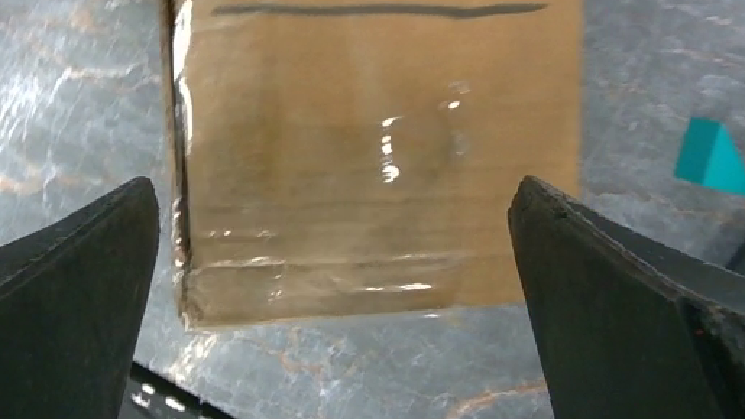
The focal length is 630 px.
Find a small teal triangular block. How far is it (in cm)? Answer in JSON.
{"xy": [708, 163], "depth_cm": 33.2}
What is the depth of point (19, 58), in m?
0.305
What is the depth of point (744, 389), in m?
0.064
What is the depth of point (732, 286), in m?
0.084
